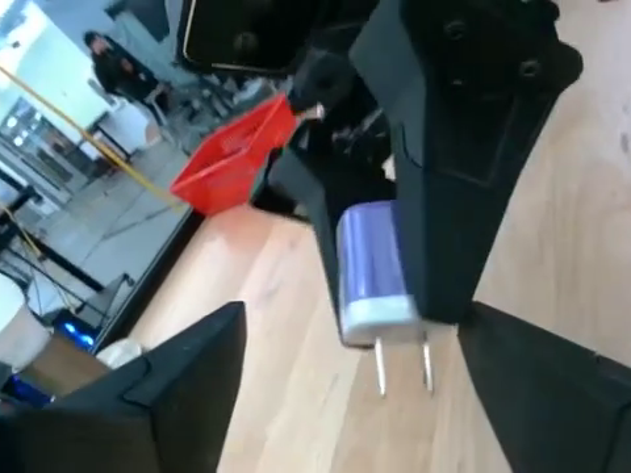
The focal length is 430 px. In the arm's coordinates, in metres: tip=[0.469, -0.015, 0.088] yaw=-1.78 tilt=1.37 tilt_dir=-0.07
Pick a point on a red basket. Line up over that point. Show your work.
Red basket: at (214, 181)
Going straight down, the gripper lands at: (348, 315)
Offset right in the image ≈ -0.170 m
Offset up in the image ≈ 0.346 m
Image right, in the arm's axes = (cos(yaw), sin(yaw)) = (cos(-1.78), sin(-1.78)) = (-0.208, -0.978)
Image up, in the arm's axes = (-sin(yaw), cos(yaw)) = (0.978, -0.208)
Move = offset right * image right + offset up * image up = -0.170 * (-0.208, -0.978) + 0.346 * (0.978, -0.208) = (0.374, 0.094) m
Goal = tip + move = (0.469, -0.015) + (0.374, 0.094) = (0.843, 0.079) m
Length of the move = sqrt(0.374^2 + 0.094^2) = 0.386 m
Lined up before moving (within 0.02 m)? 0.386 >= 0.02, so no
